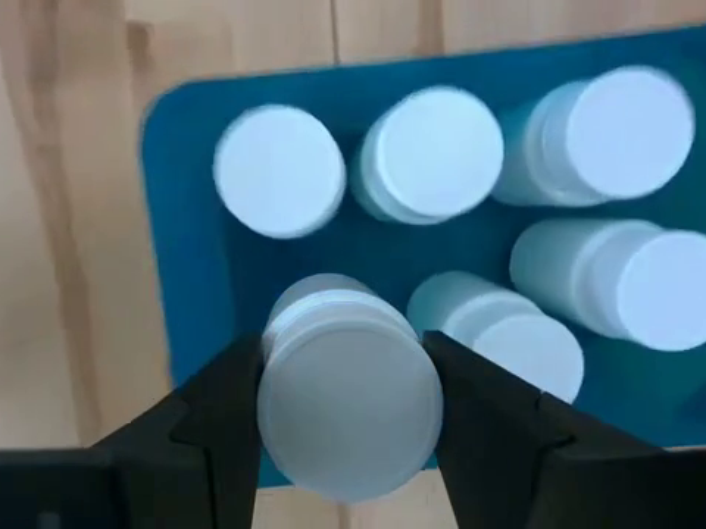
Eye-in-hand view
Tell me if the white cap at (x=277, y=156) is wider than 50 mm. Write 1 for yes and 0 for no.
0
